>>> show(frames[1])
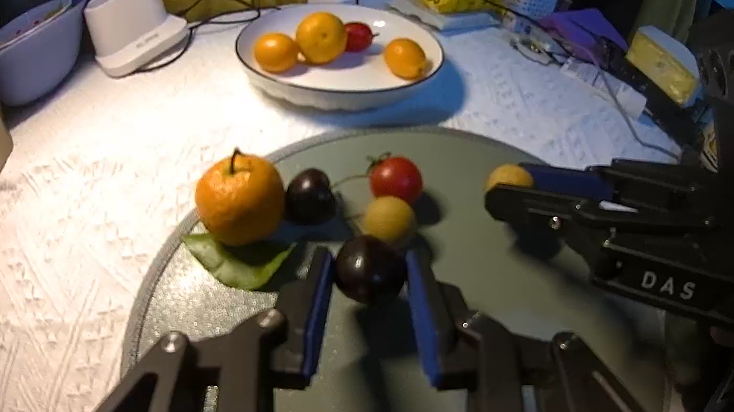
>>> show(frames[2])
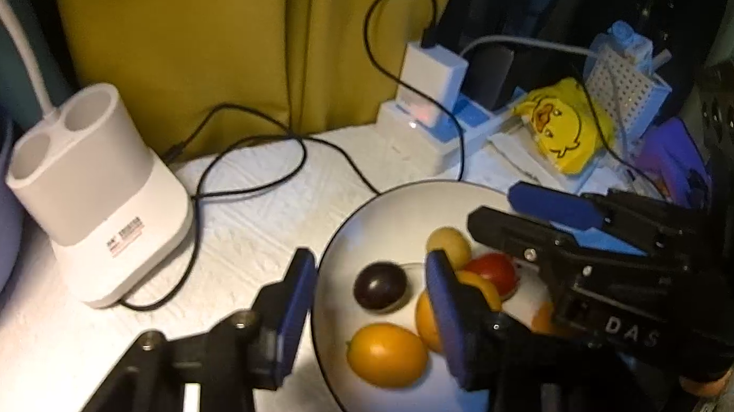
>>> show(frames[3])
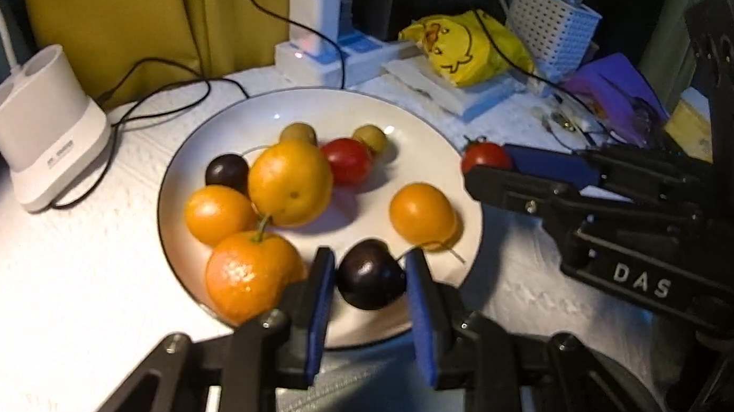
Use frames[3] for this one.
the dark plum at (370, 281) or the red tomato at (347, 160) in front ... the dark plum
